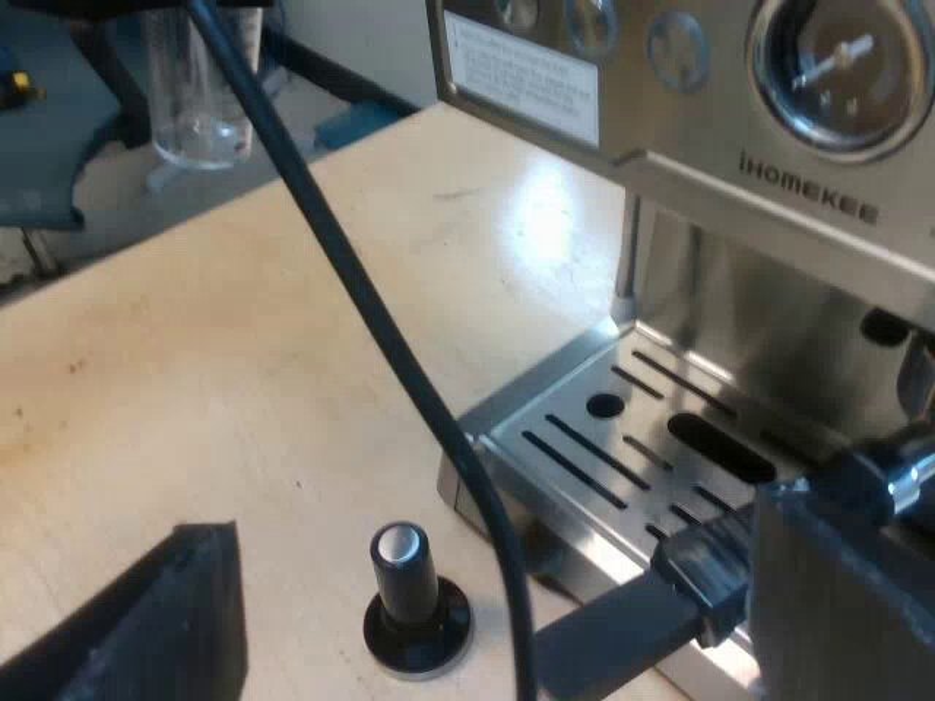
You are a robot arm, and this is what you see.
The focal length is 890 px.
[INFO] depth order the printed label vs the drip tray - farther: the drip tray
[INFO] depth order the round pressure gauge vs the tamper - farther: the tamper
[INFO] the tamper - width: 4.4 cm
